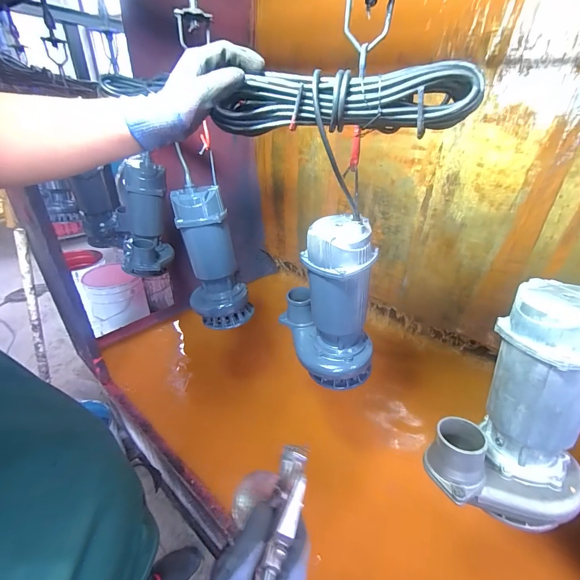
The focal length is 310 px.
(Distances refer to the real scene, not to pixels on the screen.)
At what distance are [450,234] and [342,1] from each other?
944 millimetres

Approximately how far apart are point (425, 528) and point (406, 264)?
946mm

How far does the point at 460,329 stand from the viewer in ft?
4.397

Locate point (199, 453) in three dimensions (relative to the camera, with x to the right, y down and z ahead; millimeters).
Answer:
(-346, 624, 1171)

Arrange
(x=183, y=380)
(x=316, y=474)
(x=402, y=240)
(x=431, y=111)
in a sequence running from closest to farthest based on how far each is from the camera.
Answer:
(x=431, y=111)
(x=316, y=474)
(x=402, y=240)
(x=183, y=380)

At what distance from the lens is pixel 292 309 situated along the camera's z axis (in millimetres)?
783

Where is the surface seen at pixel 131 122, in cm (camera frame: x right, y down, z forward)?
(-20.2, -21.4, 40.6)

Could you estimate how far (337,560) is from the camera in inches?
30.15

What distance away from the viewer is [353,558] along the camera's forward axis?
773 mm

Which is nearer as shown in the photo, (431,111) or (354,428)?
(431,111)

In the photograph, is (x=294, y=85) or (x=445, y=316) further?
(x=445, y=316)

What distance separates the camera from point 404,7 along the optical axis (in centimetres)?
108.2

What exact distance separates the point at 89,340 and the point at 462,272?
1.477 meters

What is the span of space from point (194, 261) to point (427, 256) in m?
0.929

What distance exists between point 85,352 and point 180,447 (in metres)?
0.528

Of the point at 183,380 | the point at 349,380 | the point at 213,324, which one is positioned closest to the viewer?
the point at 349,380

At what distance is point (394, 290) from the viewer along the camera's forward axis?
58.43 inches

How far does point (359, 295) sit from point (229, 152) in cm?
136.4

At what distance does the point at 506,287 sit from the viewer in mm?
1104

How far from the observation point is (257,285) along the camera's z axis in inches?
78.97

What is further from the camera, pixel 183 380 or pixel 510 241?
pixel 183 380

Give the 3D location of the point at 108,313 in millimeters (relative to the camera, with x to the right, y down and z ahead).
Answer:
(-964, 130, 1659)

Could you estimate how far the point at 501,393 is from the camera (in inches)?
18.62
